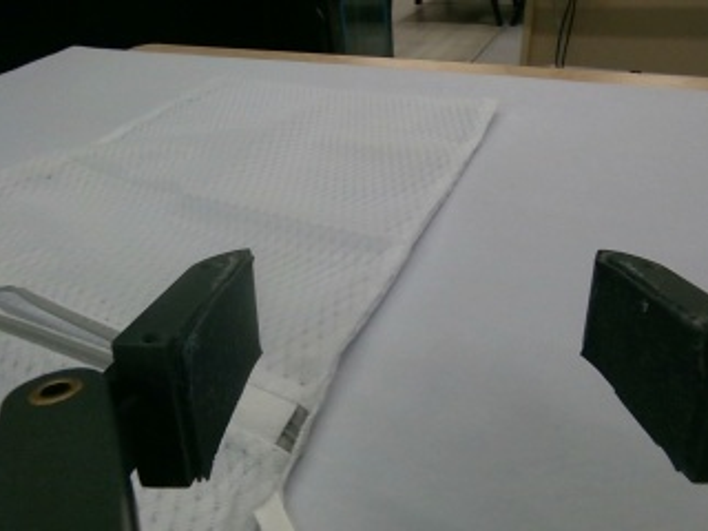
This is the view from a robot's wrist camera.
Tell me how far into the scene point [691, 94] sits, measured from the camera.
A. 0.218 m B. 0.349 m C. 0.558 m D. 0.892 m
B
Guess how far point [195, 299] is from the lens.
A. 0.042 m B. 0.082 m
B
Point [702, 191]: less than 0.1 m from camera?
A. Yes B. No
B
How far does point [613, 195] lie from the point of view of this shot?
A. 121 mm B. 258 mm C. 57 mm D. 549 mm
B
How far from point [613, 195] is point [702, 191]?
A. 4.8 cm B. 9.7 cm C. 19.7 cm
A
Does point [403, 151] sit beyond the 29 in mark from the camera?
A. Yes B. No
B
